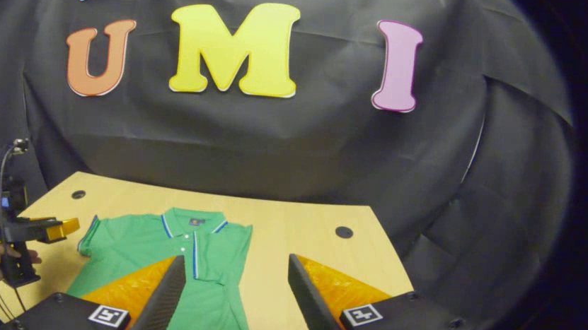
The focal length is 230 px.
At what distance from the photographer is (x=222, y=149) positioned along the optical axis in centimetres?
63.1

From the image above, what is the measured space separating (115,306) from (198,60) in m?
0.631

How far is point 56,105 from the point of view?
458 mm

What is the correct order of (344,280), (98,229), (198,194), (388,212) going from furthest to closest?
(388,212), (198,194), (98,229), (344,280)

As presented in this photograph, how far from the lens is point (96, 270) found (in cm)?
29.1

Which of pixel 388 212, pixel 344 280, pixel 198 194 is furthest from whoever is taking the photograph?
pixel 388 212

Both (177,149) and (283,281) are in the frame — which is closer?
(283,281)

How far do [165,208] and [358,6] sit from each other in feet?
2.915

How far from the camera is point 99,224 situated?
1.364 ft

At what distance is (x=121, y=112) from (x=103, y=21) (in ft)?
1.258

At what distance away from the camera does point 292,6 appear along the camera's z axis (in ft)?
1.567

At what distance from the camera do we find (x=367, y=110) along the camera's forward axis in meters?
0.613

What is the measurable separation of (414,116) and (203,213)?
71.4cm

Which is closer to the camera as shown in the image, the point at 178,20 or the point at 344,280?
the point at 344,280

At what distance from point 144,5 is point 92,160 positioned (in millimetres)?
656

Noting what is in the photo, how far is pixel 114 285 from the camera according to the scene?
0.074 metres

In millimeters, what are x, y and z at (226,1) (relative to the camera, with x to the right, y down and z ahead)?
(-144, -515, 451)

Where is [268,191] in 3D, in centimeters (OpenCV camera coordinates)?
(-7.9, 9.7, 71.7)

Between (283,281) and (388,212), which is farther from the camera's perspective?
(388,212)

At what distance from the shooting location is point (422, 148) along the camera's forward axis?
675 mm

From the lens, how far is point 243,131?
613 millimetres

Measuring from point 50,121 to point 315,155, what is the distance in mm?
1010

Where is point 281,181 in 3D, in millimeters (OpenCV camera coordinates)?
(-36, 59, 702)
